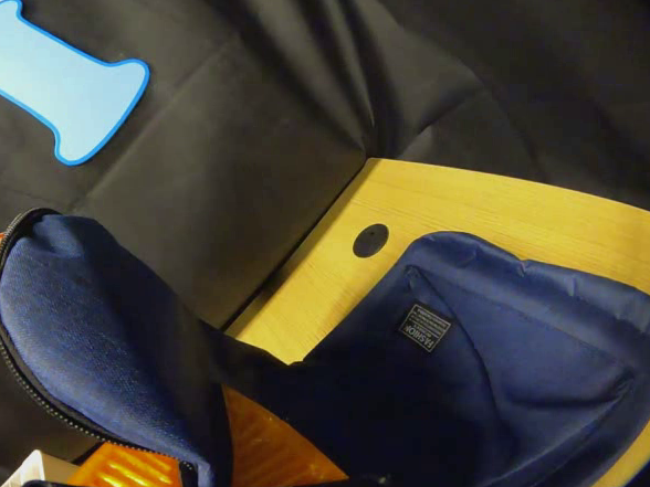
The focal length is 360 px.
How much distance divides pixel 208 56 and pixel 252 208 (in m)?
0.25

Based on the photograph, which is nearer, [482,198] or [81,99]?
[81,99]

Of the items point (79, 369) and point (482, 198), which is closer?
point (79, 369)

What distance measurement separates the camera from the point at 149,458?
0.244 feet

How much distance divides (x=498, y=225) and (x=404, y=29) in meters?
0.36

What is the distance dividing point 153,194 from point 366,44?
41.8 cm

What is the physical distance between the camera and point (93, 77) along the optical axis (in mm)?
316

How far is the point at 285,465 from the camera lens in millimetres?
83

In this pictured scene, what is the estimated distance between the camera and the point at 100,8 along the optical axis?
0.29 metres

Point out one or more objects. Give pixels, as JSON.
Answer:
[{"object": "schoolbag", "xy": [496, 378]}]

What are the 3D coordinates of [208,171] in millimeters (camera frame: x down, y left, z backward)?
(-107, 147, -430)

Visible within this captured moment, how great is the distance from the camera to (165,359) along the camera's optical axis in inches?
3.72

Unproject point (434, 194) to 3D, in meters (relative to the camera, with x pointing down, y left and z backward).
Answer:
(-0.076, -0.162, -0.488)

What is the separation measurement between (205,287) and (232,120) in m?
0.27

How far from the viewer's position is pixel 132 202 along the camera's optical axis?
1.255ft

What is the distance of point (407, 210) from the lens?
501 millimetres

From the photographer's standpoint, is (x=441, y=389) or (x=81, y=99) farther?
(x=81, y=99)

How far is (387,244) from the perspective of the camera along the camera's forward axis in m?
0.48
